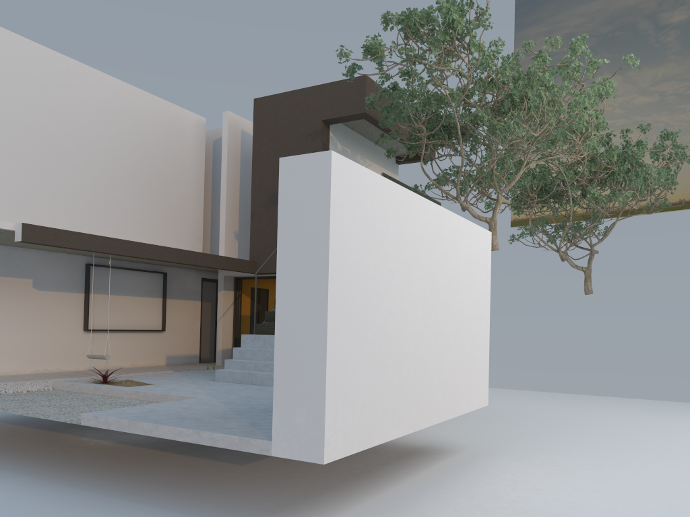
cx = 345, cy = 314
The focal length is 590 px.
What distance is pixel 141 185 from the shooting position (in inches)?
490

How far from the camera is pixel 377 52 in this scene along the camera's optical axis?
7.95 metres

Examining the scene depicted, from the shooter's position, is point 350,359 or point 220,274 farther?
point 220,274

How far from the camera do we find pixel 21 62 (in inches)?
401

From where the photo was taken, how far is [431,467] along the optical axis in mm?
7133

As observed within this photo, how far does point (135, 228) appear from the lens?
1231cm

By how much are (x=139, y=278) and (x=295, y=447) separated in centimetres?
893

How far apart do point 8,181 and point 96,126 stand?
220cm

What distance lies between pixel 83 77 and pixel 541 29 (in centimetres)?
1712

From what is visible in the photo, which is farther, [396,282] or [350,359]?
[396,282]

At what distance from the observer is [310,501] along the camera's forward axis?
18.6 feet

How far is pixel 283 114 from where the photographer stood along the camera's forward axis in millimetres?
12365

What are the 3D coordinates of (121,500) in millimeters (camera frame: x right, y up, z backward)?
(-2079, -1732, -5538)

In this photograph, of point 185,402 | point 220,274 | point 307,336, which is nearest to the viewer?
point 307,336

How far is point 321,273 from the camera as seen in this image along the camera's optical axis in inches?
177

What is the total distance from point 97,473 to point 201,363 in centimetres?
746

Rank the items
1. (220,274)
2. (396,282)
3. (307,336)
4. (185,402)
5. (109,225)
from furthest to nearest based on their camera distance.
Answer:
(220,274) → (109,225) → (185,402) → (396,282) → (307,336)

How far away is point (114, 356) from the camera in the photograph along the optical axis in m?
11.9

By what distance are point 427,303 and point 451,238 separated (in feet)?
3.38

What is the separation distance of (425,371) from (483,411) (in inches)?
250

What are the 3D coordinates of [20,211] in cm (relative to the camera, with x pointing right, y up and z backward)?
(-556, 177, -1020)

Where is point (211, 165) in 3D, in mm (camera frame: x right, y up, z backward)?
(-3336, 3714, -14839)

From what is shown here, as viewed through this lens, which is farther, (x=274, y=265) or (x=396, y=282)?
(x=274, y=265)
